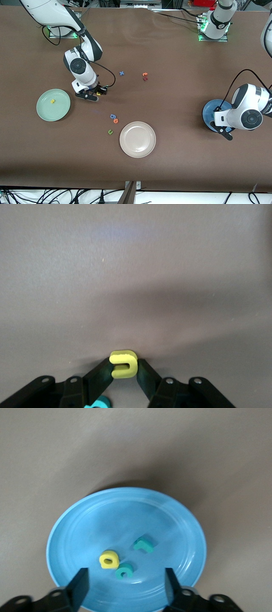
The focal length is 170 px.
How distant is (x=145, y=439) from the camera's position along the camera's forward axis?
0.177m

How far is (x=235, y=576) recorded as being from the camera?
0.868 ft

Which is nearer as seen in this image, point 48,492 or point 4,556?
point 48,492

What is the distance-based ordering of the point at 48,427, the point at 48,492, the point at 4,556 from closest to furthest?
the point at 48,427 < the point at 48,492 < the point at 4,556

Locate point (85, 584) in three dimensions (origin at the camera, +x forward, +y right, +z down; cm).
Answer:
(14.4, -4.5, 6.4)

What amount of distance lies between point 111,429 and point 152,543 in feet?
0.475

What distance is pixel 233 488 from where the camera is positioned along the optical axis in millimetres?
207

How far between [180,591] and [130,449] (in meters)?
0.146

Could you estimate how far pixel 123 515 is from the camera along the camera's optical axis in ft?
0.658

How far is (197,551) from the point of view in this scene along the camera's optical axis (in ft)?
0.714

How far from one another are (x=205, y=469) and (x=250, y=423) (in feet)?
0.215

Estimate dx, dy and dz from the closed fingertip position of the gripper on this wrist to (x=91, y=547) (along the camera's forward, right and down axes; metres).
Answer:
(0.050, -0.049, -0.016)

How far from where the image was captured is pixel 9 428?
16.3cm

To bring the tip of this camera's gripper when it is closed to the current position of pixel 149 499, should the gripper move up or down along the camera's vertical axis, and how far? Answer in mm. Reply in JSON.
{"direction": "up", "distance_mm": 77}

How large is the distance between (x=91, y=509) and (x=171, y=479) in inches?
3.93

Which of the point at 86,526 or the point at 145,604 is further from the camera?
the point at 145,604

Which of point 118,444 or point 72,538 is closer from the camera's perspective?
point 118,444

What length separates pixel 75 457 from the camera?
17.8 centimetres

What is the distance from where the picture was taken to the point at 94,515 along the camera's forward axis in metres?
0.195

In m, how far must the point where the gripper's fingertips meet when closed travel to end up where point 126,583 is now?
0.089

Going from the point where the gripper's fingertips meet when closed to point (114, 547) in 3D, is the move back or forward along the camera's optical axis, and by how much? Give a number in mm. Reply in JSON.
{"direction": "forward", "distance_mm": 53}

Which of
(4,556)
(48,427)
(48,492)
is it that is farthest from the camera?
(4,556)

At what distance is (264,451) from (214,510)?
0.286ft

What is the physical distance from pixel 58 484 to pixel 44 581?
0.149 m

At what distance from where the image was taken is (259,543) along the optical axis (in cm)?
24.3

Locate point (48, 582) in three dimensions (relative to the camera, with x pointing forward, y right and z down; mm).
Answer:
(241, -131, 105)

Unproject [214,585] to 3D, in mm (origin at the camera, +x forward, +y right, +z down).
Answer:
(268, 126, 120)
